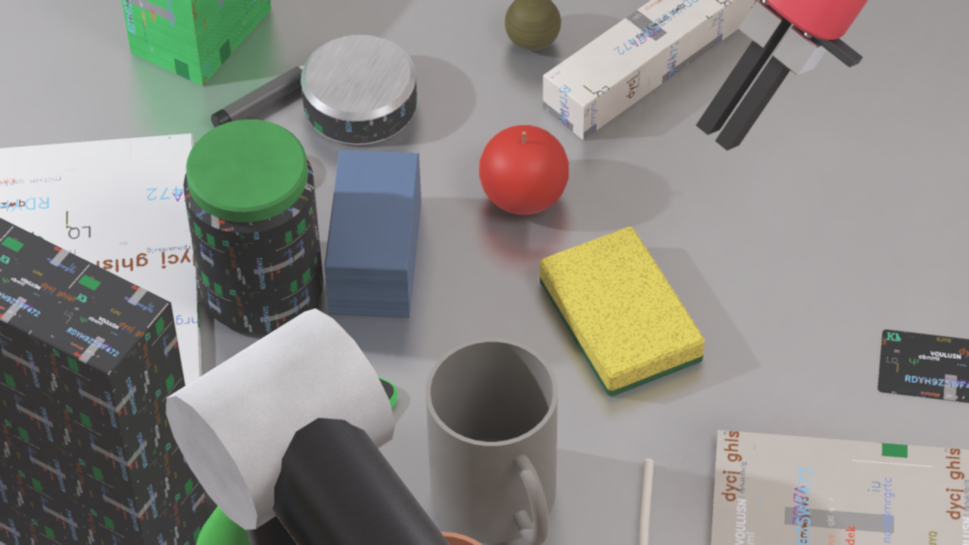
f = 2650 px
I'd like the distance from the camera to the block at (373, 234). Relative to the camera, the block at (373, 234) sits at a depth of 183 centimeters.
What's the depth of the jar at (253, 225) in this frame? The camera's distance to the jar at (253, 225) comes out to 176 centimeters.
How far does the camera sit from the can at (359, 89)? The camera sees the can at (359, 89) at a depth of 194 centimeters.
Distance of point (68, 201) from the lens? Looking through the camera, point (68, 201) is about 191 centimeters away.
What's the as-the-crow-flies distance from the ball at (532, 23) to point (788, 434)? A string stretched from the ball at (532, 23) to point (788, 434) would measure 39 centimeters.
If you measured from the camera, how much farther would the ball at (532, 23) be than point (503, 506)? With point (503, 506) set to zero depth, the ball at (532, 23) sits at 27 centimeters.
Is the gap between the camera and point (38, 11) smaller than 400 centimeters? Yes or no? yes
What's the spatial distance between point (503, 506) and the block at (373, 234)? In the real scene, point (503, 506) and the block at (373, 234) are separated by 23 centimeters, point to point.
